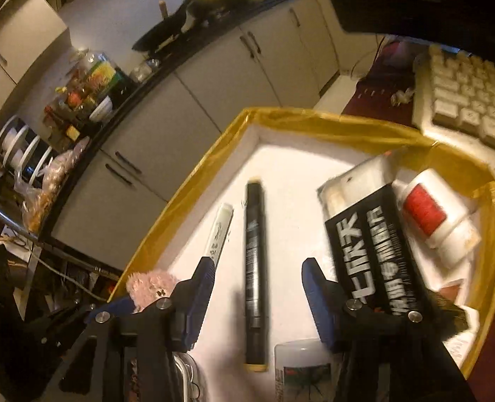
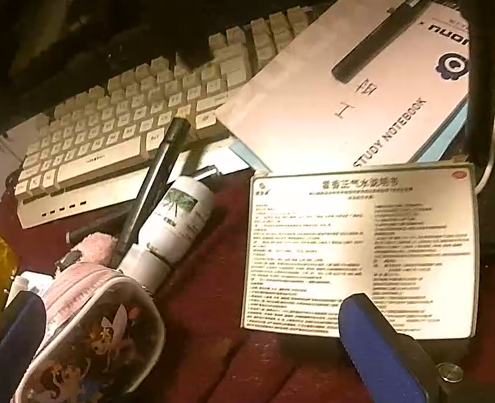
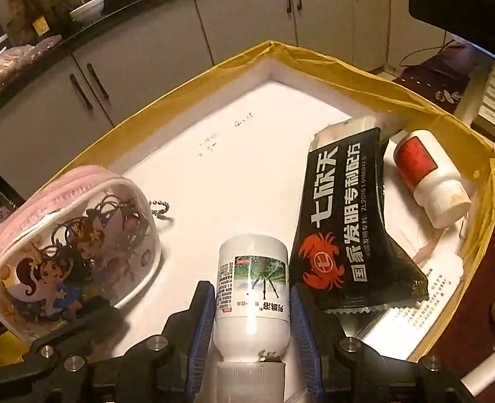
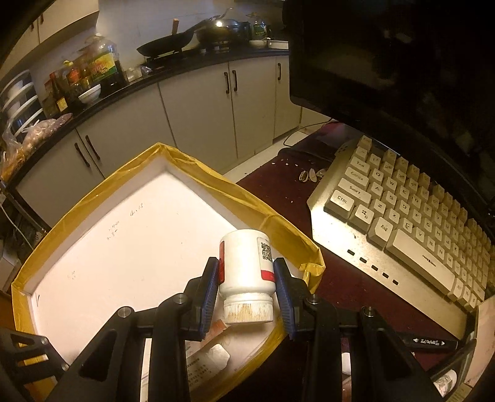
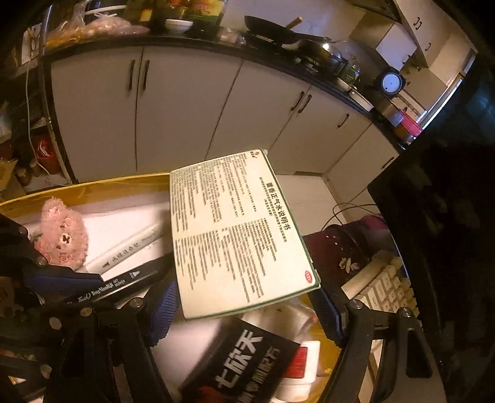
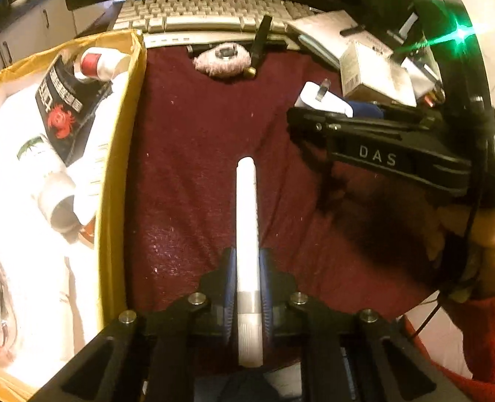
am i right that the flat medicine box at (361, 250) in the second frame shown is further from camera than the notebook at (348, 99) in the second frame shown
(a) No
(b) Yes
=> a
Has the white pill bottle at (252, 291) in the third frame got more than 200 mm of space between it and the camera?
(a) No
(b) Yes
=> a
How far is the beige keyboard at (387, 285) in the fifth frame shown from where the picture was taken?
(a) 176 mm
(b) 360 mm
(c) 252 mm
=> a
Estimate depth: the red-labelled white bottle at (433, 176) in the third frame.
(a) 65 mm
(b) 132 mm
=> b
